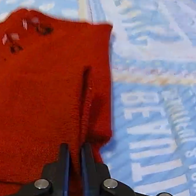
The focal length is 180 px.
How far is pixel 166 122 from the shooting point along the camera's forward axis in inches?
6.78

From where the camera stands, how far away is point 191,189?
122mm

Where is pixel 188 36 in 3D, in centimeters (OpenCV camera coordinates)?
(15.9, -10.5, 26.8)

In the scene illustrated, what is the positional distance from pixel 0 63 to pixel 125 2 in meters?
0.26

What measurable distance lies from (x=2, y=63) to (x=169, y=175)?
0.733 feet

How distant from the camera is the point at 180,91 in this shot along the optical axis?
19.8 centimetres

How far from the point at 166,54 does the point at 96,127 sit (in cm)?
16.0

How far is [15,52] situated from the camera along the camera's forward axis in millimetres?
216

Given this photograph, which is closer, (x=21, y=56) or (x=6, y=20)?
(x=21, y=56)

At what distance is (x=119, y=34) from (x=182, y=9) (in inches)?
7.90

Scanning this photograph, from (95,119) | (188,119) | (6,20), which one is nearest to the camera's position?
(95,119)

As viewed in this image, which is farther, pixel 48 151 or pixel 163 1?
pixel 163 1

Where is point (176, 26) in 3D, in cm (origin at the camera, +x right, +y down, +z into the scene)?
(14.3, -12.4, 28.0)

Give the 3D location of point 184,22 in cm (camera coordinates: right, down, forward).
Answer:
(16.8, -14.2, 29.3)

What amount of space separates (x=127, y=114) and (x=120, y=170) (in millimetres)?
59

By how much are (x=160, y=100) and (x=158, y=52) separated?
0.08m

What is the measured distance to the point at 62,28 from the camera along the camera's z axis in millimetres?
242

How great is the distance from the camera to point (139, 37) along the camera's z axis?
10.07 inches

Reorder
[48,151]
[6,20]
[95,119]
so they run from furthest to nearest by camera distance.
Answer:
[6,20]
[95,119]
[48,151]

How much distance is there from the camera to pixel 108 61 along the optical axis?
0.20 meters

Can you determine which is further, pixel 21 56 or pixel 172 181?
pixel 21 56

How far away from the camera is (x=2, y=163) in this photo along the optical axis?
119 mm

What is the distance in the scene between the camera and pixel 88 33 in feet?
0.74
